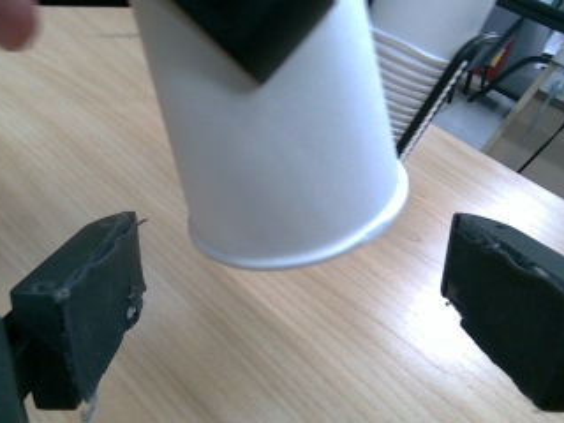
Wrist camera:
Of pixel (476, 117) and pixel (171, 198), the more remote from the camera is pixel (476, 117).
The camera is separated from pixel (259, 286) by 20.0cm.
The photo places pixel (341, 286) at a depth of 22.1cm.
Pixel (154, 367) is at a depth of 15.0cm.
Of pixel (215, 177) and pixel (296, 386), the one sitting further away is pixel (296, 386).
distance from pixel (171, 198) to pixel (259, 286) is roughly 7.7cm
